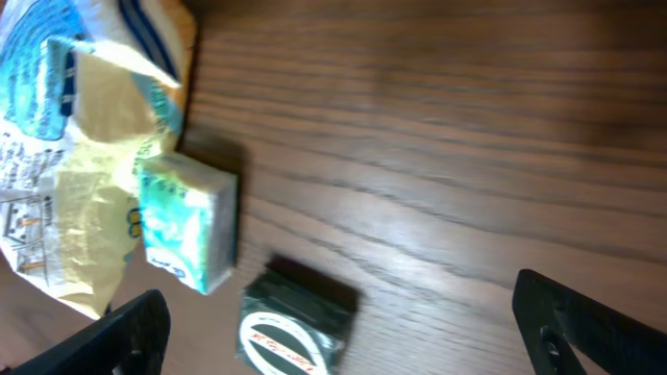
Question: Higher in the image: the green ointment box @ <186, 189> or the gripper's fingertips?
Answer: the green ointment box @ <186, 189>

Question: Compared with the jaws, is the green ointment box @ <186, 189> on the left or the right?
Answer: left

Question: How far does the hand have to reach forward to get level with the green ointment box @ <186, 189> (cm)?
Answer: 8.3

